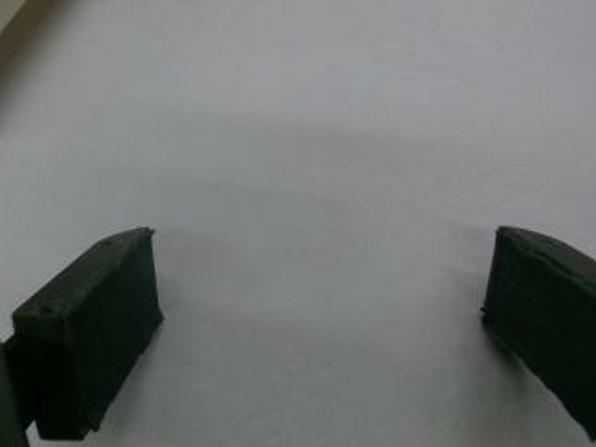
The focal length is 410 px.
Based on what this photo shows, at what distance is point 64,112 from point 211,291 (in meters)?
0.085

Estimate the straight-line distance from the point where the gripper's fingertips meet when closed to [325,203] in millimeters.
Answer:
14

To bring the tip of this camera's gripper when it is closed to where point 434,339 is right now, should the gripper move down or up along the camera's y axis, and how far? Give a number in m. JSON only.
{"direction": "down", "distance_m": 0.022}

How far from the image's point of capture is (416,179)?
4.87 inches

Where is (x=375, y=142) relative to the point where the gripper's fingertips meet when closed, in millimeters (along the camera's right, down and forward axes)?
(19, -32, 18)

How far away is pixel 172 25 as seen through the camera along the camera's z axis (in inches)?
6.15

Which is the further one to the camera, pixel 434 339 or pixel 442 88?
pixel 442 88

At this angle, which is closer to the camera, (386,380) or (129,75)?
(386,380)

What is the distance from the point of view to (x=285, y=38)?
6.05 inches

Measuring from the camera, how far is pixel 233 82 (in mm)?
142

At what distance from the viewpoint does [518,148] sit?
130 mm

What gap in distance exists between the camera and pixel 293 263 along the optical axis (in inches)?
4.34

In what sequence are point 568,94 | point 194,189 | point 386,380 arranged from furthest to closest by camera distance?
point 568,94, point 194,189, point 386,380

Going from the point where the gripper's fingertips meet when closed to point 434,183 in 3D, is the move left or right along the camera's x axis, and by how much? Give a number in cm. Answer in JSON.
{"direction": "right", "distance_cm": 3.5}

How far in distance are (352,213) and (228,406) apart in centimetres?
6.1

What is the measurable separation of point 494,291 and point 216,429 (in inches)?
2.68

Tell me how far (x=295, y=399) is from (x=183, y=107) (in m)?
0.099

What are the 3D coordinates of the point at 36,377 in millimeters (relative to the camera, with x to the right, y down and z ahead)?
(-40, 24, 61)

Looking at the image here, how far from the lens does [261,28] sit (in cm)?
15.6

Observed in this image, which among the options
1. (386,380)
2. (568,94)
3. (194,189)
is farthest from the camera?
(568,94)

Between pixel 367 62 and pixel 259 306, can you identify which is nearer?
pixel 259 306

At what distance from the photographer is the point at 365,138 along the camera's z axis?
0.131 m

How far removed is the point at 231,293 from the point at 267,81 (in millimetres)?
78

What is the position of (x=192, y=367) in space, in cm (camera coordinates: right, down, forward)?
(-2.5, 3.5, 9.7)

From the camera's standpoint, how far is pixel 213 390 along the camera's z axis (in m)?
0.095

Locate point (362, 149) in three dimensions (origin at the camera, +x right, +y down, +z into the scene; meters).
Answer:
(0.020, -0.023, 0.129)

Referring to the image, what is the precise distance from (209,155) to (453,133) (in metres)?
0.079
